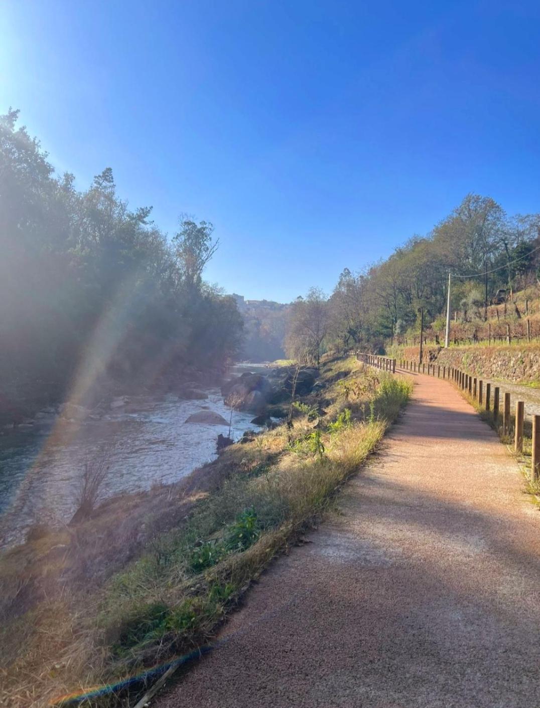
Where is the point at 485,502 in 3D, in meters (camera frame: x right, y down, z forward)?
(2.58, 1.78, 5.27)

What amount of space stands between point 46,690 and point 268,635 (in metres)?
1.22

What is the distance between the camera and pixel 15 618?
4.30m

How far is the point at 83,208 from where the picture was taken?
3750 centimetres

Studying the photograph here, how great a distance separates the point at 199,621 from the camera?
2775mm

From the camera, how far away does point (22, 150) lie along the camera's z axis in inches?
1128

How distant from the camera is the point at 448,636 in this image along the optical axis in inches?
105

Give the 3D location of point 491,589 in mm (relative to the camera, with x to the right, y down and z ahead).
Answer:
(1630, 1741, 3238)

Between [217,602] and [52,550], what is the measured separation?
615 centimetres

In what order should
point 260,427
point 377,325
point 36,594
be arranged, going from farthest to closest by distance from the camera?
point 377,325 > point 260,427 > point 36,594

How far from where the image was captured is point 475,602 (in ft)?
10.1

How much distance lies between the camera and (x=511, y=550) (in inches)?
155

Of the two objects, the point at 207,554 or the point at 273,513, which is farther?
the point at 273,513

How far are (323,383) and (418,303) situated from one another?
80.7 feet

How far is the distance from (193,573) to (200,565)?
0.46 feet

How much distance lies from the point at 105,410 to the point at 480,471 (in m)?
24.0

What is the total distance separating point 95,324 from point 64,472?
2171cm

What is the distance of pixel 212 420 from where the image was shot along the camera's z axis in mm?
22422

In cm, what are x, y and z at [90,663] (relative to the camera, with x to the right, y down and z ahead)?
(-100, 173, 245)

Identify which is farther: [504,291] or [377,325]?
[377,325]

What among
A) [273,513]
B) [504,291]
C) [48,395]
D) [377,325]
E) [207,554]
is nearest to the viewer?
[207,554]

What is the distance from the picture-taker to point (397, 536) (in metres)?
4.26

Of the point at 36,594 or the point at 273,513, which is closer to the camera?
the point at 273,513
